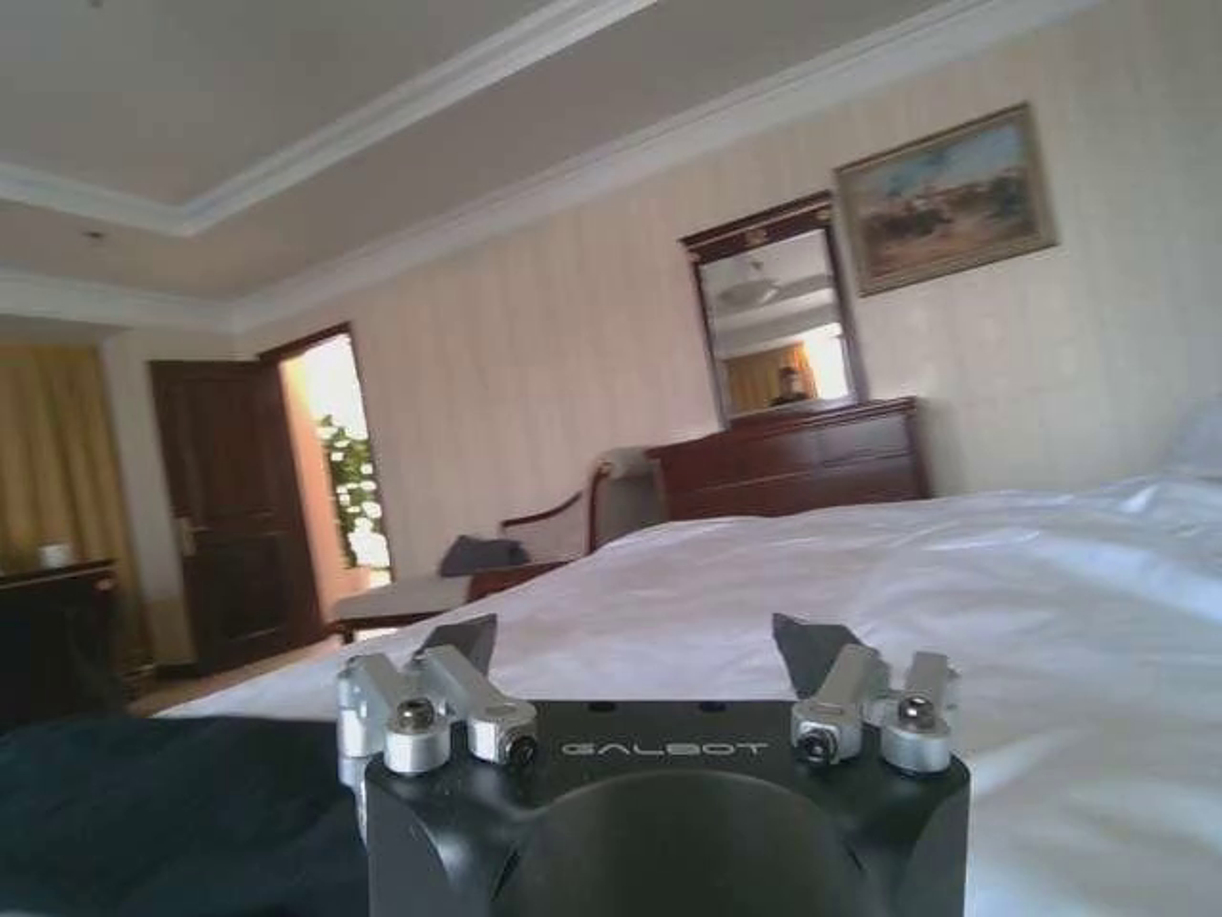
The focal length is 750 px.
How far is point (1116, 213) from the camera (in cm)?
295.3
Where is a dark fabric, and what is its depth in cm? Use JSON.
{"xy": [472, 554], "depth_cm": 409.9}
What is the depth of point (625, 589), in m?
0.980
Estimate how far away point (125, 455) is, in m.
4.818
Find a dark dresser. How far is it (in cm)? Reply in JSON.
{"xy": [795, 459], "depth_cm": 313.0}
